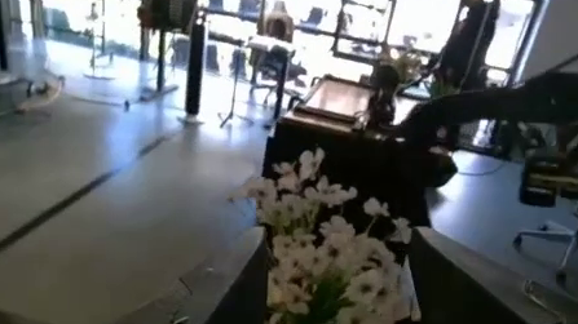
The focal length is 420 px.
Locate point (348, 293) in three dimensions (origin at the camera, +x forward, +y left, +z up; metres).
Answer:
(0.366, -0.053, -0.117)

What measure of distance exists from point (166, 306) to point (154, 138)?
3734 mm

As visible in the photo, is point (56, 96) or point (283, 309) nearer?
point (283, 309)

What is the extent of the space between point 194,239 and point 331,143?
105.0cm

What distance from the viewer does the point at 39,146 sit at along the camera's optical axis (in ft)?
10.288

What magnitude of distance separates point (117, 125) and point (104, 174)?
3.126 feet

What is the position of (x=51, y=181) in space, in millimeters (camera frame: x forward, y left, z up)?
(2728, 1535, -126)

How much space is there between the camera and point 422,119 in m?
0.631

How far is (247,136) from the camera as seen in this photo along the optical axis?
407.6 cm

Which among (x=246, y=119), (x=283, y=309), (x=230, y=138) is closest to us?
(x=283, y=309)

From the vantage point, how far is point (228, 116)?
14.793 feet

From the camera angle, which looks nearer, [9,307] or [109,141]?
[9,307]

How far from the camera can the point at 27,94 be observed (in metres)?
3.931

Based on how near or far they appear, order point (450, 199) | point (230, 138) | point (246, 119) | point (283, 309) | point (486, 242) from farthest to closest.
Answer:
point (246, 119), point (230, 138), point (450, 199), point (486, 242), point (283, 309)

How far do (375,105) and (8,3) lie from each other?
386.8cm

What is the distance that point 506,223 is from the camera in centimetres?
309.2

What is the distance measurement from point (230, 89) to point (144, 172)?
6.479 ft

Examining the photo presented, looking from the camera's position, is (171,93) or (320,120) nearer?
(320,120)

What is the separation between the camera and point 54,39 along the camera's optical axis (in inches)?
196.17

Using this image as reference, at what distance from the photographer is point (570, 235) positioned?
9.305ft

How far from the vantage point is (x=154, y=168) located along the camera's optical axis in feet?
10.254

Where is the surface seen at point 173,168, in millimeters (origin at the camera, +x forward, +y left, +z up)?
(3178, 865, -50)

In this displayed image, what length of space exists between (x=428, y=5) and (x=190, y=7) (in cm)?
241.2
